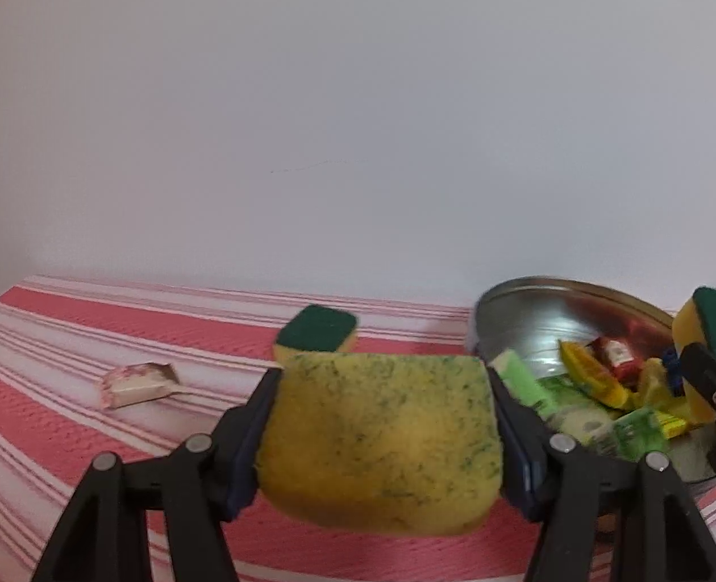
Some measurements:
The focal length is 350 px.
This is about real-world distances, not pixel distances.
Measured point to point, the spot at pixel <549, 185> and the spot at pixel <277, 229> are 12.4 inches apart.
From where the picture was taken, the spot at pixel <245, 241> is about 15.3 inches away.
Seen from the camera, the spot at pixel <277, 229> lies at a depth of 15.0 inches.
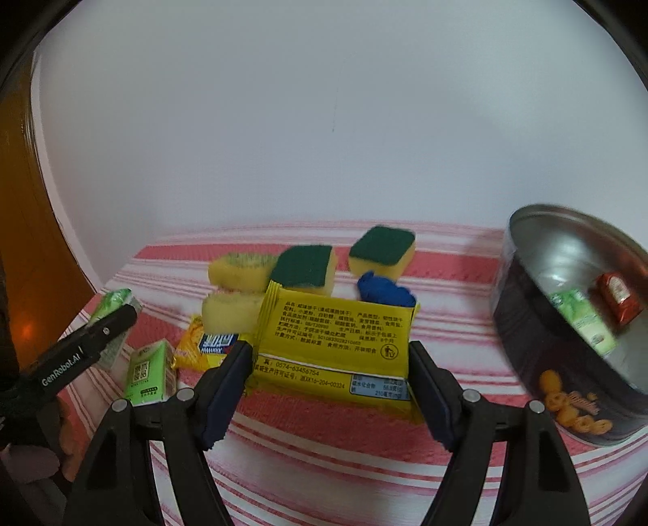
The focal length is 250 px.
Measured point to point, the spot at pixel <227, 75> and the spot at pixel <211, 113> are 2.8 inches apart.
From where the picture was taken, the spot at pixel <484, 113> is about 8.5 inches away.
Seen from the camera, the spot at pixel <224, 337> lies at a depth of 7.1 inches.
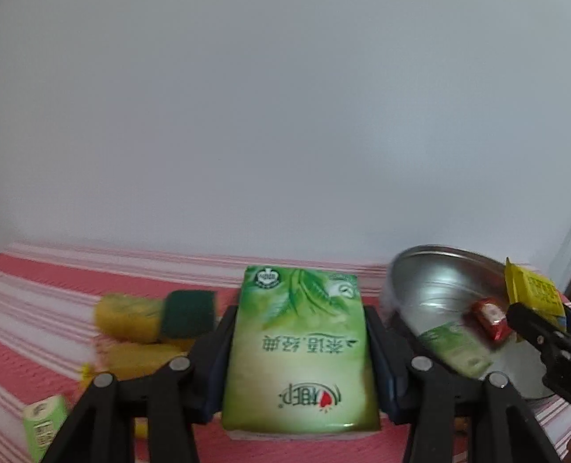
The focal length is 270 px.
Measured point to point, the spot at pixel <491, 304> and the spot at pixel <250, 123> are 15.5 inches apart.
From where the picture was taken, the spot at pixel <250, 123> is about 12.7 inches away.
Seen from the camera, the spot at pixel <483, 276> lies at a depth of 12.7 inches.
